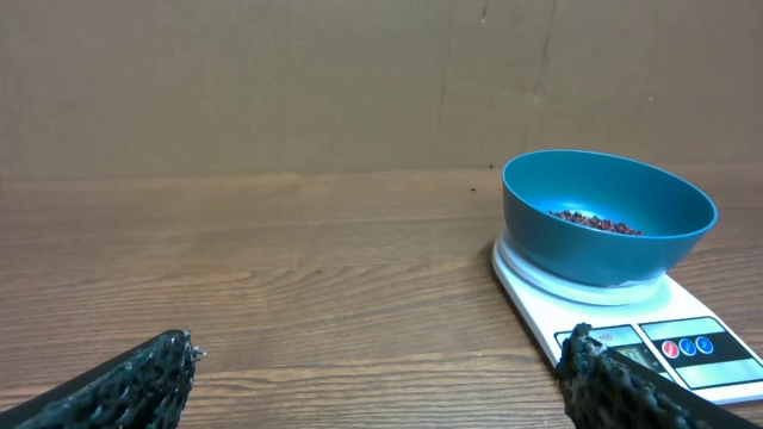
[request] Which is nearer to the fingers' tips: the scale at [652, 322] or the bowl at [602, 185]?
[reply] The scale
